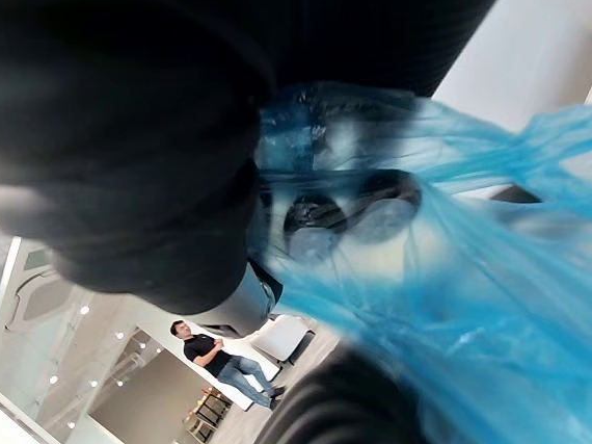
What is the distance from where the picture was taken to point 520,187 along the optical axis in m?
0.145

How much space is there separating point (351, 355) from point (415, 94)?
0.124 metres

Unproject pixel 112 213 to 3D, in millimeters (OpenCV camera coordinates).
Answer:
(-28, -1, 48)

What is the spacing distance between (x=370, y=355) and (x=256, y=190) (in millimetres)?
124

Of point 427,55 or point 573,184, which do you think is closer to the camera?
point 427,55

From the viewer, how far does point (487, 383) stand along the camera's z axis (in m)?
0.160

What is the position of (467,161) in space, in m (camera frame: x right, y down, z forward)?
(0.056, -0.019, 0.105)

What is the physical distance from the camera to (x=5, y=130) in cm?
4.0

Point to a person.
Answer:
[213,360]

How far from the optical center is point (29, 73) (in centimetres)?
3.9

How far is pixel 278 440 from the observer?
139mm

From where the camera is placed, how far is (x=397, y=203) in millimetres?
100

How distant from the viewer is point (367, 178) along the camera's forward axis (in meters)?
0.091

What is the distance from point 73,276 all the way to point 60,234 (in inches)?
0.51

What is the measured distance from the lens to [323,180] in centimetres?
9.0

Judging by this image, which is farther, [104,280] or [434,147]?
[434,147]

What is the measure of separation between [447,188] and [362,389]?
100 mm

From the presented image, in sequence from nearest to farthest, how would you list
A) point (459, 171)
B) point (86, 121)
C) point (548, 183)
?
point (86, 121) → point (459, 171) → point (548, 183)
